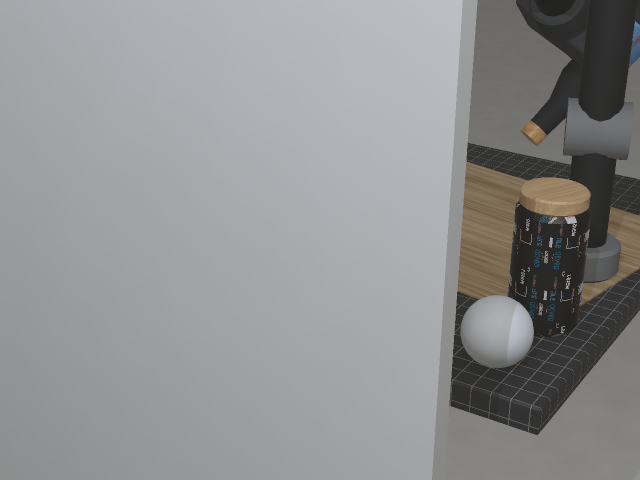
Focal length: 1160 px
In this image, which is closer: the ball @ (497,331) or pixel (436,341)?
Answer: The nearer one is pixel (436,341).
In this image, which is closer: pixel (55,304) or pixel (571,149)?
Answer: The nearer one is pixel (55,304).
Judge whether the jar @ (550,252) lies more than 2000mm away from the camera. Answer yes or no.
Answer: no
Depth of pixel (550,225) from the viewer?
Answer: I'd estimate 1066mm.
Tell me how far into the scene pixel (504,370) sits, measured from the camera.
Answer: 1067mm from the camera.
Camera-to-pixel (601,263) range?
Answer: About 1215mm from the camera.
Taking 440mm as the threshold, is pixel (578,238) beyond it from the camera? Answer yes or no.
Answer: yes
